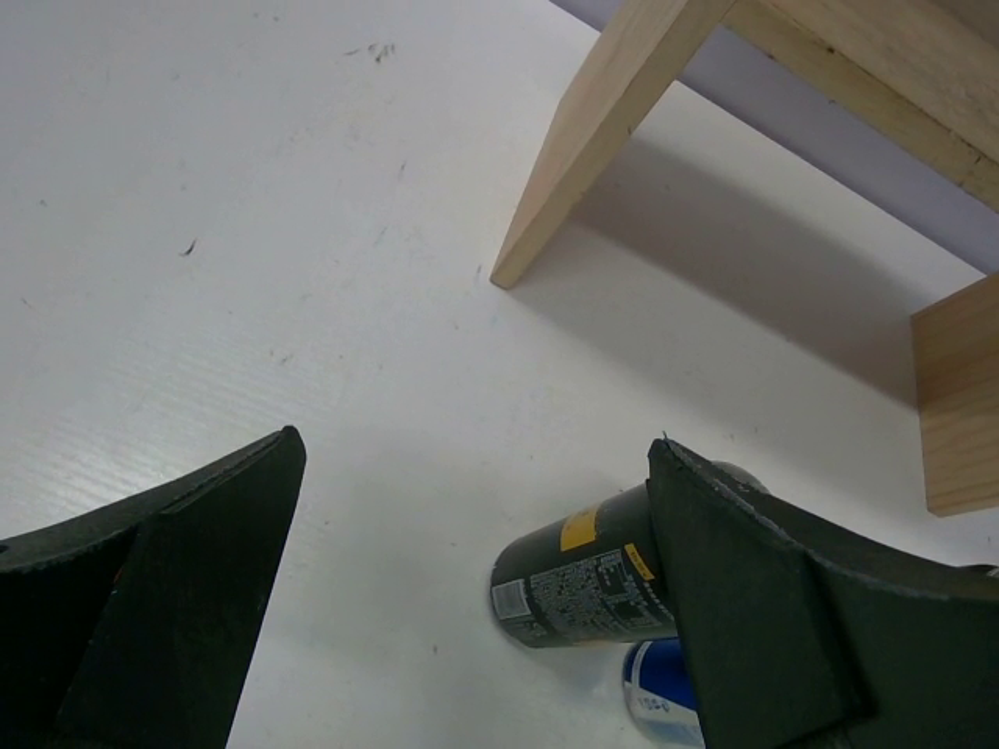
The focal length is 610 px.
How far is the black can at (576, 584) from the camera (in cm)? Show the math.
Real span: about 4.9 cm
Opposite edges: (563, 519), (589, 641)
Span in pixels = sqrt((589 - 563)^2 + (641 - 519)^2) = 125 px
Depth = focal length * real span / span in pixels = 610 * 4.9 / 125 = 23.9 cm
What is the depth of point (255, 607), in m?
0.123
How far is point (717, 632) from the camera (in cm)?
10.3
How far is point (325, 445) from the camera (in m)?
0.312
